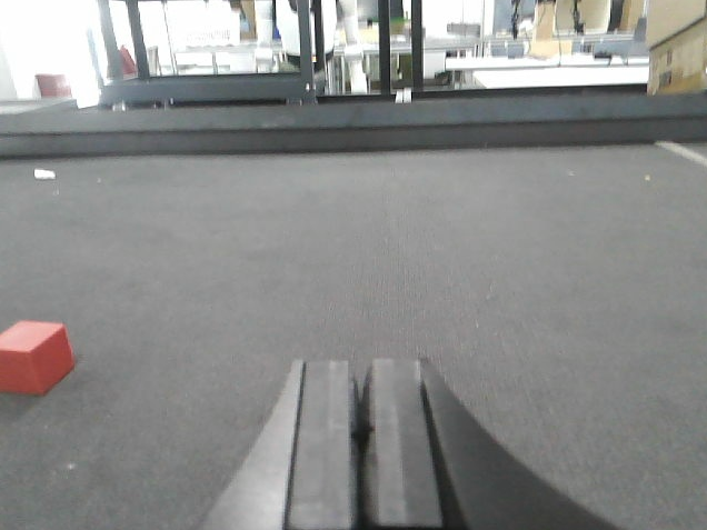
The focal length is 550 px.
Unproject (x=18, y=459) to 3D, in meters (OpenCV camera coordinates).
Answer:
(-0.186, 0.108, 0.312)

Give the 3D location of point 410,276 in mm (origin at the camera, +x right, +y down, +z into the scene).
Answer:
(52, 10, 501)

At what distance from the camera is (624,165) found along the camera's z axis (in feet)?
2.597

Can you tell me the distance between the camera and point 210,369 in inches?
15.07

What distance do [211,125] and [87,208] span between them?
316 mm

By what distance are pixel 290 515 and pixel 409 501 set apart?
1.6 cm

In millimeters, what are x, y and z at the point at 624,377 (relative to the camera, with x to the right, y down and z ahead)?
(171, 71, 354)

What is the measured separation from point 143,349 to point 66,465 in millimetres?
113

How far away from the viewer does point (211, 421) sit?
0.334 m

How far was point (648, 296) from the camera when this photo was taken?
44.6cm

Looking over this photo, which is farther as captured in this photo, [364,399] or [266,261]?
[266,261]

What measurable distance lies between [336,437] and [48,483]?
0.273 meters

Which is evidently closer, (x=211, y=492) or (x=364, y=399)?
(x=364, y=399)

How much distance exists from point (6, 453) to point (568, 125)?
87.5cm

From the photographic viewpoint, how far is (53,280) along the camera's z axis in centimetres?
52.3

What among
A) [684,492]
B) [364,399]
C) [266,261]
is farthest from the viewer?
[266,261]

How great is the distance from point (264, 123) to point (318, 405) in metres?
0.916

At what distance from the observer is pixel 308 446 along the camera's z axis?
8.8 centimetres

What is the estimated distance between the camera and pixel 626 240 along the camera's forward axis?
549 mm

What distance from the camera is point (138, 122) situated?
981 millimetres

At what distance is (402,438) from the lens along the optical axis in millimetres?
89

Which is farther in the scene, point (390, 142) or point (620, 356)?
point (390, 142)

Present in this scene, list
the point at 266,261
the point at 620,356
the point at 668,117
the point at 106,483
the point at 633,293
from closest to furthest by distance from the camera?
the point at 106,483
the point at 620,356
the point at 633,293
the point at 266,261
the point at 668,117
